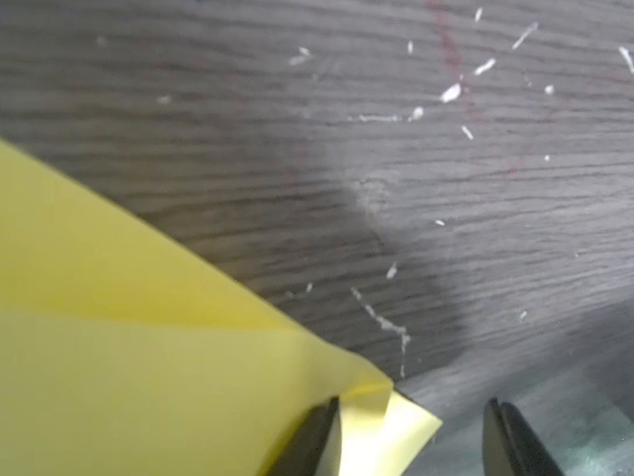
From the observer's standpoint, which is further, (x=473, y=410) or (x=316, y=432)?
(x=473, y=410)

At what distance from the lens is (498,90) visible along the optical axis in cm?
7.4

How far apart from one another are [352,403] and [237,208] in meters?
0.055

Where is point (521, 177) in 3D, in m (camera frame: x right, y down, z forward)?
(0.048, -0.013, 0.084)

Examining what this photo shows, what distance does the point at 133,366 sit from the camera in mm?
77

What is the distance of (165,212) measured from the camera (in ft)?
0.228

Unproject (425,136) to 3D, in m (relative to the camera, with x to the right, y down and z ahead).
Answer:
(0.022, -0.019, 0.075)

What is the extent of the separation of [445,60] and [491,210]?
0.035 m

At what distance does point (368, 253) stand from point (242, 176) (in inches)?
1.15

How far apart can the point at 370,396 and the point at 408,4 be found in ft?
0.270

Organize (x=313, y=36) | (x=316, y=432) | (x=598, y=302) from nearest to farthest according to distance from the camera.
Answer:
(x=313, y=36) < (x=316, y=432) < (x=598, y=302)

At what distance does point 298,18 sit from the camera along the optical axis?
0.061 metres

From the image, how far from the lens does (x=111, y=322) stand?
7.3 centimetres

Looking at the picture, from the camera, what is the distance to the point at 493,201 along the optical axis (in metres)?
0.085

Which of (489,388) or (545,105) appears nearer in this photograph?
(545,105)

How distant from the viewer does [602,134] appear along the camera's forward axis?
0.279ft

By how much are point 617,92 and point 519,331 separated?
0.066 metres

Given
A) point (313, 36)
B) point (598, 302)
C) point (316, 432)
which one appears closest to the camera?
point (313, 36)

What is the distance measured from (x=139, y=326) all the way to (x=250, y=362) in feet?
0.068

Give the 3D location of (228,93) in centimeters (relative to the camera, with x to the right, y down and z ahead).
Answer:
(-1.3, -2.1, 6.4)

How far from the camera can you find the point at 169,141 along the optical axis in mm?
65

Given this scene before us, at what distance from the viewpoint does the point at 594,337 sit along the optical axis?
120mm
